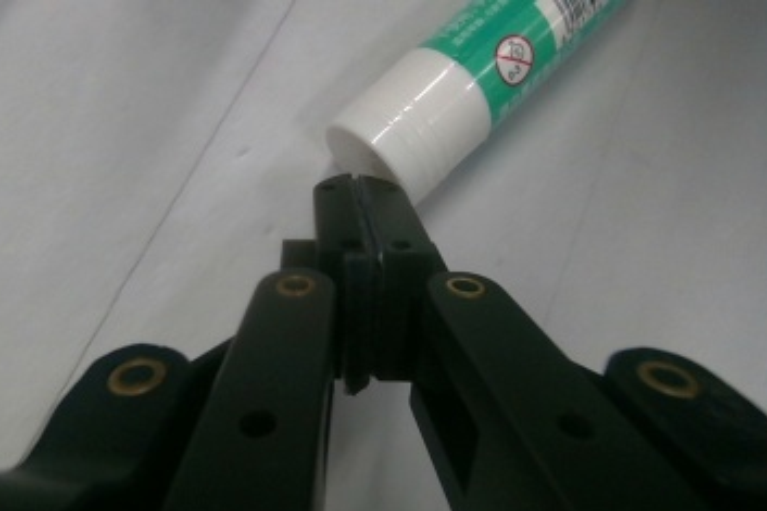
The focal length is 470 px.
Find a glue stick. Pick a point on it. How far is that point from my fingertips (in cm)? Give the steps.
Where the fingertips would meet: at (342, 240), depth: about 10.8 cm
Glue stick: at (429, 111), depth: about 10.2 cm
Forward = object depth - fingertip depth = 10.2 - 10.8 = -0.6 cm
Right of the fingertips: about 1.9 cm
Down from the fingertips: about -2.8 cm
Straight-line distance = sqrt(forward^2 + right^2 + down^2) = sqrt((-0.6)^2 + 1.9^2 + (-2.8)^2) = 3.4 cm
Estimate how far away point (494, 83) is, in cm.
10.5
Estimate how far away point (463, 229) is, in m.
0.118
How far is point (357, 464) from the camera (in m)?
0.104
